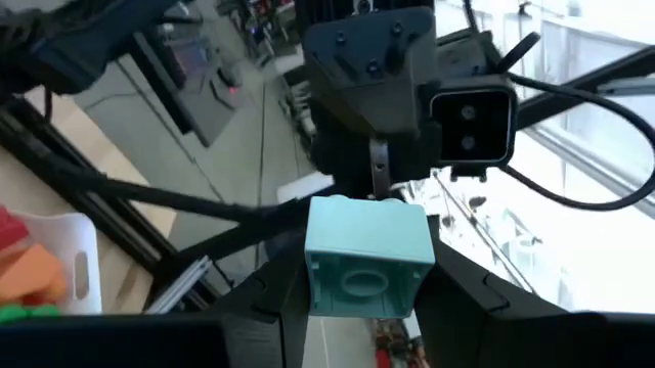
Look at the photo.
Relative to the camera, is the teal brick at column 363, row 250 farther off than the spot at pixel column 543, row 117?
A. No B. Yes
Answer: A.
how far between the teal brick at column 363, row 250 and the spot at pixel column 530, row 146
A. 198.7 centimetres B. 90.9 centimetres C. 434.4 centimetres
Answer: C.
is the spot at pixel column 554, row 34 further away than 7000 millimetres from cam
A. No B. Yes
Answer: A.
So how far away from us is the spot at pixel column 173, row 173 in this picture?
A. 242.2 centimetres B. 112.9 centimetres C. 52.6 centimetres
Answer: A.
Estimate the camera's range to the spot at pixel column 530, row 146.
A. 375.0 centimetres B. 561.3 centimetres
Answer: A.
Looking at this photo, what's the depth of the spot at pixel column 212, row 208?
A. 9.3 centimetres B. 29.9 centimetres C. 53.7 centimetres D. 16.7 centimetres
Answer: C.
